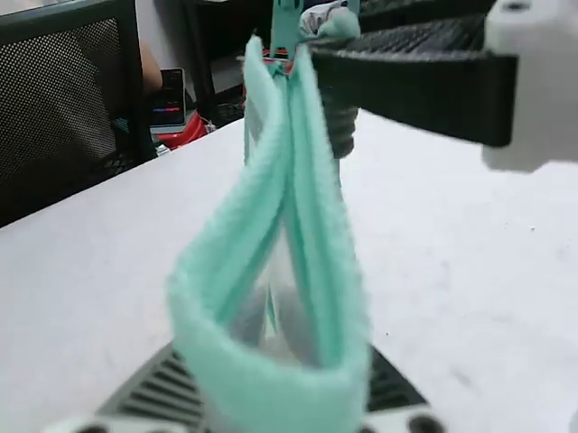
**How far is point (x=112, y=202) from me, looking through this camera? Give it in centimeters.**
46.4 centimeters

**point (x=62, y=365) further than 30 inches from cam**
no

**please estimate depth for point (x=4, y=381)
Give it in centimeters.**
28.8 centimeters

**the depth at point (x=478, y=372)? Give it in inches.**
10.2 inches

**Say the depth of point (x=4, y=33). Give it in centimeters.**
51.4 centimeters

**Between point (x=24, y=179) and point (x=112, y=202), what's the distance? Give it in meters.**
0.267 meters

